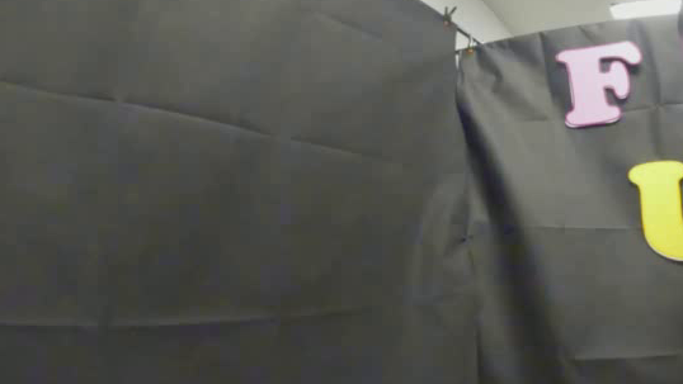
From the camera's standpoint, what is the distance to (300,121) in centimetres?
89.6

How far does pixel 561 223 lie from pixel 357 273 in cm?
59.4

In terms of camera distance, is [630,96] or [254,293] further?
[630,96]

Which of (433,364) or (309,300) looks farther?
(433,364)

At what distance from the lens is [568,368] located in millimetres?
873

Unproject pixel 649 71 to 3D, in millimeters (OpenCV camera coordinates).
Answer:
(938, -474, 965)

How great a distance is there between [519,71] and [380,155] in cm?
67.4

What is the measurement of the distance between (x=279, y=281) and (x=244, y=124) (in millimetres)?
357

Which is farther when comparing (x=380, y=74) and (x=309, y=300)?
(x=380, y=74)

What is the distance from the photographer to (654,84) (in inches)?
37.21

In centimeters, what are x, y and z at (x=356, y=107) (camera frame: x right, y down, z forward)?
(3.0, -24.6, 102.0)

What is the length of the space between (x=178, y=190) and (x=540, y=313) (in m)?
0.96

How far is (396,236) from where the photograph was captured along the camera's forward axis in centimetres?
101.7

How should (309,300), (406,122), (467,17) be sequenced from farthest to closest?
(467,17) > (406,122) > (309,300)

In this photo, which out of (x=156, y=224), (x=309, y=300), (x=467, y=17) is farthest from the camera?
(x=467, y=17)

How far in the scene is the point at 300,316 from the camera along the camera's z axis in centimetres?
78.9

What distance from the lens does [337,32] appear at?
40.04 inches

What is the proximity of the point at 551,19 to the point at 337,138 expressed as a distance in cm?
311.1

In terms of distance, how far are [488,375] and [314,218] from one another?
740 mm

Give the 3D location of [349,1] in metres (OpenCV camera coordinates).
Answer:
(-0.014, -0.623, 1.066)

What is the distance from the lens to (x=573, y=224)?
980 millimetres

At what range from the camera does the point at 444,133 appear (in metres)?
1.26

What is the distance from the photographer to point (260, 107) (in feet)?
2.73
